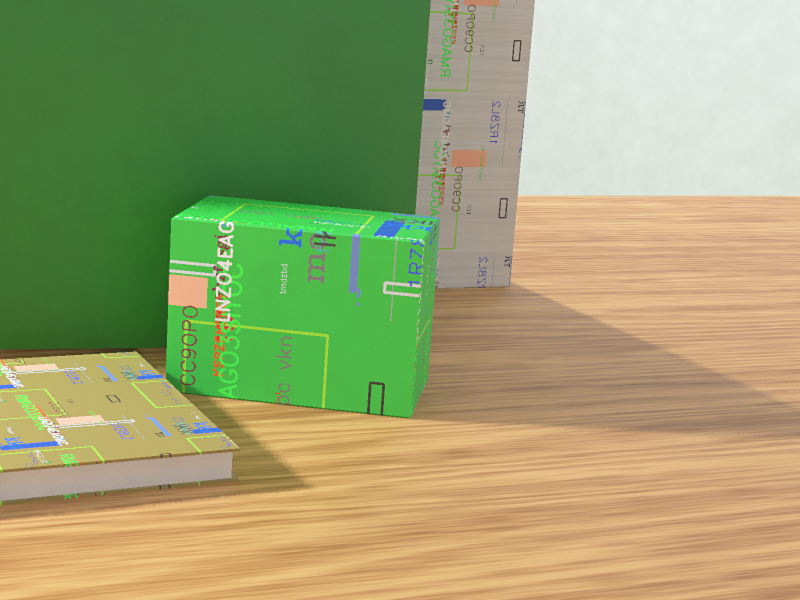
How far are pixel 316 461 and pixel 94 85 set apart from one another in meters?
0.19

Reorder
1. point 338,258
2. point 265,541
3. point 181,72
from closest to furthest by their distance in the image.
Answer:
point 265,541 < point 338,258 < point 181,72

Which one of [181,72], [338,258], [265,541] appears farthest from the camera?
[181,72]

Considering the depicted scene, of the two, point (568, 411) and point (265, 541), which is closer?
point (265, 541)

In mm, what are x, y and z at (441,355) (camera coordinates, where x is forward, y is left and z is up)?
(675, -18, -24)

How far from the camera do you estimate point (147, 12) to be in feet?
2.01

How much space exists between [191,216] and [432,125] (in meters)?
0.22

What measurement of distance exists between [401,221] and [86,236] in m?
0.13

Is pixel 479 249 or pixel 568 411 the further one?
pixel 479 249

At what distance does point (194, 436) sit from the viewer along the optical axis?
0.51m

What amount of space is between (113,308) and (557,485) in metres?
0.21

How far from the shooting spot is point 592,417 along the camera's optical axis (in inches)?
23.73

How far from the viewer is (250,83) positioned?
0.63 meters

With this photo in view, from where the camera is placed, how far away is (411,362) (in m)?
0.58

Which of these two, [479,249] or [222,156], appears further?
[479,249]

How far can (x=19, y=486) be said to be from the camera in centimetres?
47.6

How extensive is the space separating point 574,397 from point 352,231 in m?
0.12

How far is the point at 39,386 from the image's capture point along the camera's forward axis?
1.817ft

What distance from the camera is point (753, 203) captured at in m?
1.15

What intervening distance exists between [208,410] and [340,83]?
15.4cm

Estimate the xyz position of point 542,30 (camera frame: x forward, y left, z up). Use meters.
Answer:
(4.028, -0.372, 0.704)

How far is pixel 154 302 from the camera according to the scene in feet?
2.11

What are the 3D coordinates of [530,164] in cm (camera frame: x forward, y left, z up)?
(411.1, -34.8, 36.1)
